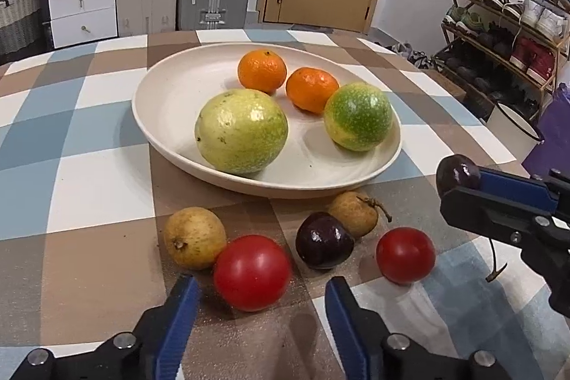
Operator: Tell me how wide the red smooth cherry tomato is.
Robot: Roughly 3 centimetres.
Operator: Which is the more distant of the red smooth cherry tomato and the checked tablecloth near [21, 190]?
Robot: The checked tablecloth.
